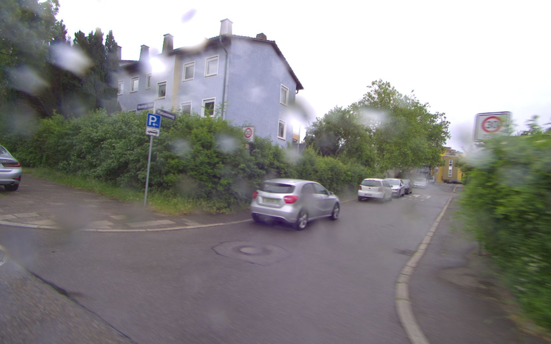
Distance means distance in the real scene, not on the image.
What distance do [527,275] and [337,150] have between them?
24.7 meters

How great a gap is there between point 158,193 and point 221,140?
286 centimetres

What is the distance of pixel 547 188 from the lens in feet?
11.9

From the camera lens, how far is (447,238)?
8536 millimetres

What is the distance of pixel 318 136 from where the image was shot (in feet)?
88.4

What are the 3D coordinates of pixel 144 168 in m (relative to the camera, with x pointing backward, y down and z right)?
(-9.89, -0.38, -4.60)

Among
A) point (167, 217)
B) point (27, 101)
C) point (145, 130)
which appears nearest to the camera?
point (167, 217)

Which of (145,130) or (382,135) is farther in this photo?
(382,135)

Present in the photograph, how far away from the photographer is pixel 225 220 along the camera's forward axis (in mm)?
9063

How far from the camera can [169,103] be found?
19880 mm

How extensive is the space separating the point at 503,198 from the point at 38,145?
20386mm

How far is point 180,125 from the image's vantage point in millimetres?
9625

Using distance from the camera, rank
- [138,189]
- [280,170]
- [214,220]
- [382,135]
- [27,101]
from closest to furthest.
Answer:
[214,220]
[138,189]
[280,170]
[27,101]
[382,135]

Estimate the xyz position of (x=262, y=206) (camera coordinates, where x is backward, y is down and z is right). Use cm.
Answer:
(-856, 78, -44)

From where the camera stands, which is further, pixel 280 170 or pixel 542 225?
pixel 280 170

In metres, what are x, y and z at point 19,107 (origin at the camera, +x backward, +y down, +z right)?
(-20.46, -5.02, -18.62)

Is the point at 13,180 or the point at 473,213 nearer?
the point at 473,213

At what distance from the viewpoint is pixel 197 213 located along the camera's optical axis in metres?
9.22

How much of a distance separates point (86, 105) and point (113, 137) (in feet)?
27.6

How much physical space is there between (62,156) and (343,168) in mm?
15423

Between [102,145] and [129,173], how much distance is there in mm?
2429

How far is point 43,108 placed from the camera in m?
17.2

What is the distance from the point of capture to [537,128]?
15.1ft
